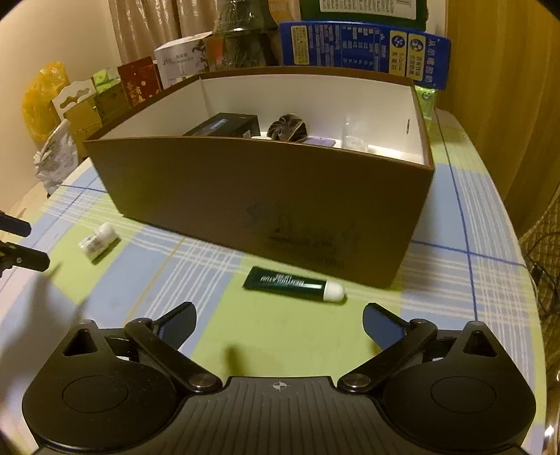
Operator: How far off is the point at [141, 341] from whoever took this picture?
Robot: 7.3 centimetres.
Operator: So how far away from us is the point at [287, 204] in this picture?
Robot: 17.9 centimetres.
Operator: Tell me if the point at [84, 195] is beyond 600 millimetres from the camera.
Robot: No.
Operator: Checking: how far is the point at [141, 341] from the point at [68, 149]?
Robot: 131.7 centimetres.
